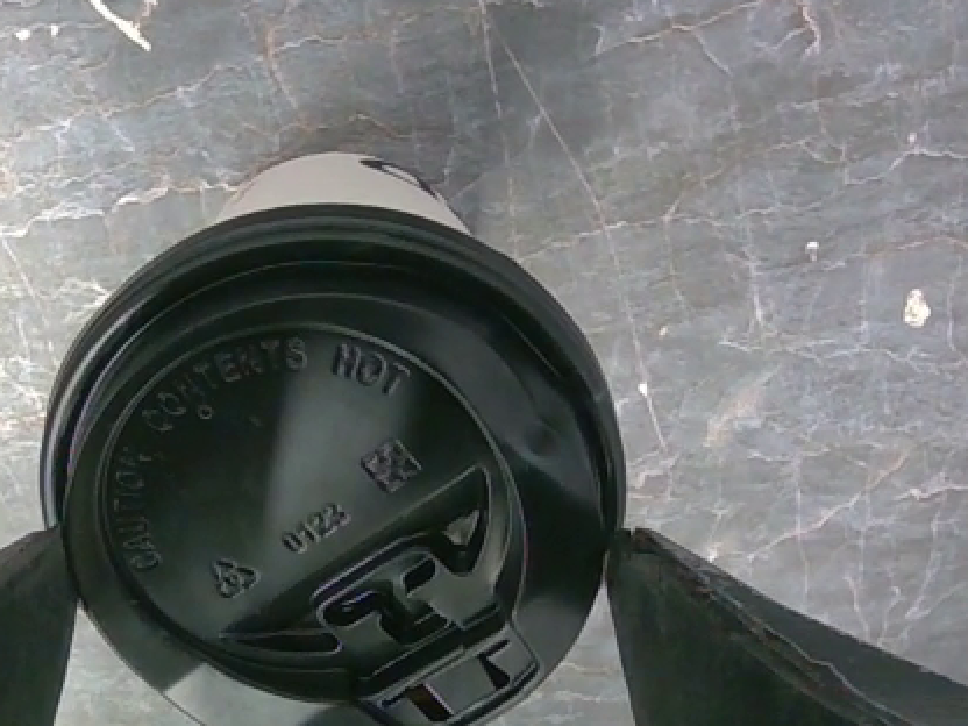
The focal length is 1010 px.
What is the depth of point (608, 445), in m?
0.14
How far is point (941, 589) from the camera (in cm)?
30.0
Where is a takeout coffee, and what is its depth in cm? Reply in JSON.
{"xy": [303, 459], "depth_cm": 13.9}
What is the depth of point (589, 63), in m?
0.23
